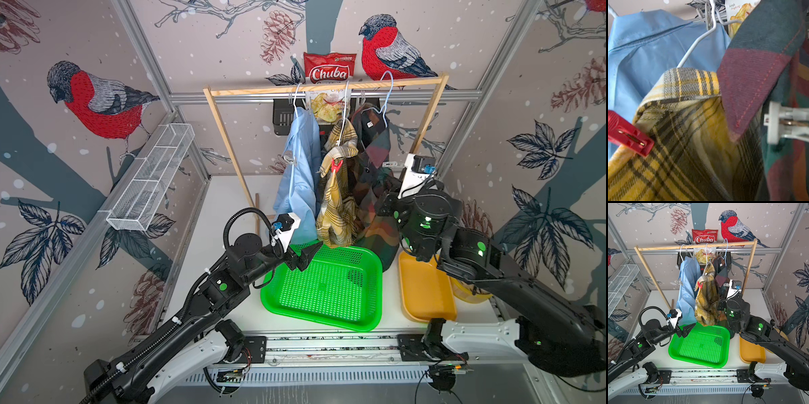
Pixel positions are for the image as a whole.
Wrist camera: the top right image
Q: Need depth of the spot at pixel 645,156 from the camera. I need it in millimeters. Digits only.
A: 156
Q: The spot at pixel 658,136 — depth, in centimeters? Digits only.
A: 16.0
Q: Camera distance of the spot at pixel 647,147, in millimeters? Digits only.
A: 157
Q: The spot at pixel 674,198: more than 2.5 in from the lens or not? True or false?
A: True
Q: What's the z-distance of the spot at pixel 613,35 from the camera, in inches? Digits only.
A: 12.0
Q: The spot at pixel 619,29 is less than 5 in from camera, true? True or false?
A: False
